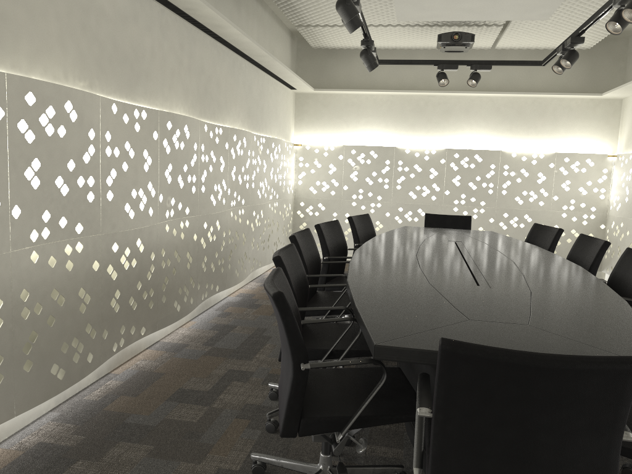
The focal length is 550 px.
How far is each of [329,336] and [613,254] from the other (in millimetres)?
4645

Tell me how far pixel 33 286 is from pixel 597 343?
2.04m

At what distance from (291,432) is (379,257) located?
1.44 meters

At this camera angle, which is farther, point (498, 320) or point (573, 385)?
point (498, 320)

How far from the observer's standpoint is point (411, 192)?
259 inches

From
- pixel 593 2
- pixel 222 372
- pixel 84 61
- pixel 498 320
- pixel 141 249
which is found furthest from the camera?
pixel 593 2

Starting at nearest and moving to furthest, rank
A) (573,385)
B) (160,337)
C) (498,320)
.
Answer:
(573,385), (498,320), (160,337)

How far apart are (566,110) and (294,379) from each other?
5.69 metres

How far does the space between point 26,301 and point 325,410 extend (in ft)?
4.24

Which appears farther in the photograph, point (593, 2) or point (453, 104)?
point (453, 104)

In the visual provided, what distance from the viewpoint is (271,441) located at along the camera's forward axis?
224 cm

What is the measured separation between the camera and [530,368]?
1.14 meters

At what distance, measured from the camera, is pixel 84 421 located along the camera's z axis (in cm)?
234

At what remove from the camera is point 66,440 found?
2175 mm

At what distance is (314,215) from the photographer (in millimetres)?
6671

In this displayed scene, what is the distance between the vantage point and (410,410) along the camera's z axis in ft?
5.55

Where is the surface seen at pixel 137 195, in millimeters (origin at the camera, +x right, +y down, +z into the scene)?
(-955, -220, 2935)

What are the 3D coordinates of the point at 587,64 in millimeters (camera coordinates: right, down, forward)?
(3006, -1912, 6066)

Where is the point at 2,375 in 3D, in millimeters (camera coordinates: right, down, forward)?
(-1220, 539, 2128)

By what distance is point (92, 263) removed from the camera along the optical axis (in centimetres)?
259

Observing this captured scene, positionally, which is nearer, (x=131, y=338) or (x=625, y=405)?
(x=625, y=405)

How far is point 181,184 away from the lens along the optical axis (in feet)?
11.9

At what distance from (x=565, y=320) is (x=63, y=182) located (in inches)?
80.2
